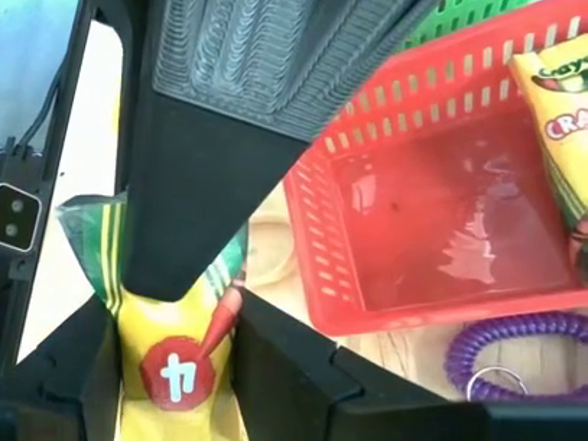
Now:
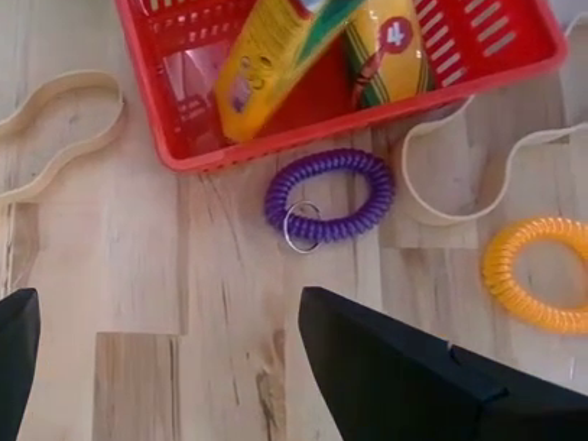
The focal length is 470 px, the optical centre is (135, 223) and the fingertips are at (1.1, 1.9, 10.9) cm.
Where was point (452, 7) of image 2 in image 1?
out of view
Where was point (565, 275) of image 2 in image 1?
out of view
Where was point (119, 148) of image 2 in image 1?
[292, 283]
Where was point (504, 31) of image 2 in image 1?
out of view
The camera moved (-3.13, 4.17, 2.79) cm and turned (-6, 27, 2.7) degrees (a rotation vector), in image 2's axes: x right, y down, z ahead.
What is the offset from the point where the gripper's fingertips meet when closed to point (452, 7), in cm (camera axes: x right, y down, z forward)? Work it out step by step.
Same point in image 1: out of view, so can't triangulate
Depth: about 20.4 cm
Right of the camera: about 14.0 cm
Down from the camera: about -9.5 cm
Offset = (right, down, depth) - fingertips = (14.0, -9.5, 20.4) - (1.1, 1.9, 10.9) = (12.9, -11.4, 9.5) cm
Is that point where the fingertips would close? no
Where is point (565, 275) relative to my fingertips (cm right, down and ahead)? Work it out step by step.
Same point in image 1: out of view, so can't triangulate
Depth: about 20.5 cm
Right of the camera: about 19.0 cm
Down from the camera: about 2.3 cm
Offset = (right, down, depth) - fingertips = (19.0, 2.3, 20.5) - (1.1, 1.9, 10.9) = (17.9, 0.4, 9.6) cm
Is that point where the fingertips would close? no
